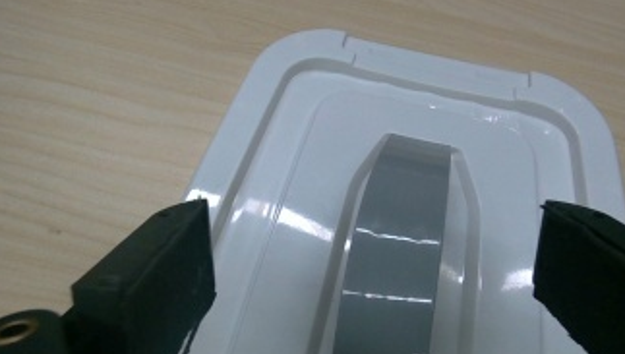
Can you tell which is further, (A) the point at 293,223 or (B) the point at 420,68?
(B) the point at 420,68

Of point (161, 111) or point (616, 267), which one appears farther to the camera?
point (161, 111)

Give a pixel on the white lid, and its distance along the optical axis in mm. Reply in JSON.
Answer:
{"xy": [550, 146], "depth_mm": 184}

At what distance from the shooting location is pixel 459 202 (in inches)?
6.86

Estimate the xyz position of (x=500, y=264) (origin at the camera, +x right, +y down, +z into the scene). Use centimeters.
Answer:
(7.4, 3.4, 16.0)

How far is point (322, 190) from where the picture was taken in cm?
16.9

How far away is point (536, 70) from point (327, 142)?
124mm

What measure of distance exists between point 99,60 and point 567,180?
0.23 metres

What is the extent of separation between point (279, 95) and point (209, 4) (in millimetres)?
86

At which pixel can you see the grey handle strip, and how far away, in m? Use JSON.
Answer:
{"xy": [397, 252], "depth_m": 0.109}

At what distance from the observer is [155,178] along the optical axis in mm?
179

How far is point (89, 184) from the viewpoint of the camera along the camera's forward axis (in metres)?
0.18

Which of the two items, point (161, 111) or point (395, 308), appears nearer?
point (395, 308)

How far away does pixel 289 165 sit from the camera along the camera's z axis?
0.17m

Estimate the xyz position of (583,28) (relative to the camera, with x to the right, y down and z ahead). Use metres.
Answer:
(0.156, -0.086, 0.236)

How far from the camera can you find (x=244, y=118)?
0.18 metres

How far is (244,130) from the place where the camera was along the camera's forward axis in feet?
0.58

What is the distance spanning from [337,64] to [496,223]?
0.10 metres

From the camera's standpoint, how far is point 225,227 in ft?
0.52
